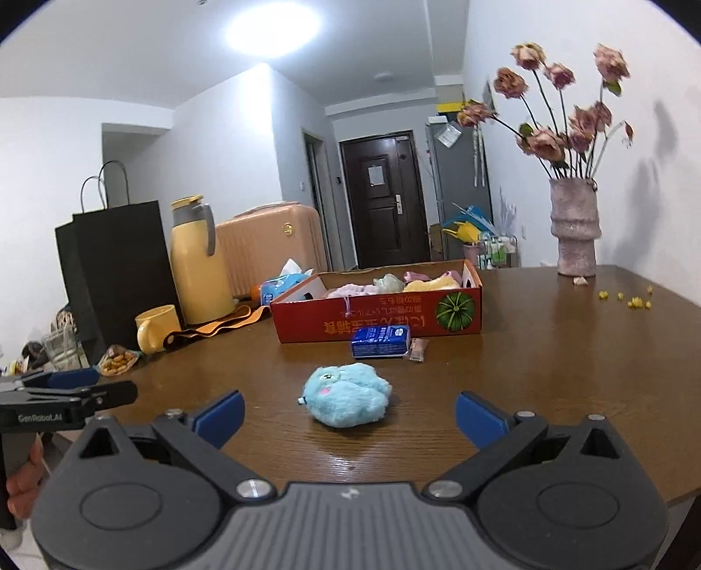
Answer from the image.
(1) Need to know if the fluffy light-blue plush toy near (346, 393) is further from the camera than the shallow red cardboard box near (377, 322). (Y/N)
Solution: N
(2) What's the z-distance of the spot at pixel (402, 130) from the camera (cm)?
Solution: Looks like 438.4 centimeters.
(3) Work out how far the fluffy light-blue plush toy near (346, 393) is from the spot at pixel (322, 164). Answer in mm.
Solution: I'd say 4459 millimeters.
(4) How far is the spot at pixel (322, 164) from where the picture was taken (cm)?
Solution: 415.9 centimeters or so.
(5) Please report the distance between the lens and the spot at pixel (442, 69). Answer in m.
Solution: The camera is 2.871 meters from the spot at pixel (442, 69).
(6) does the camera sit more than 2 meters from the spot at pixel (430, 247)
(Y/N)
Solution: Y
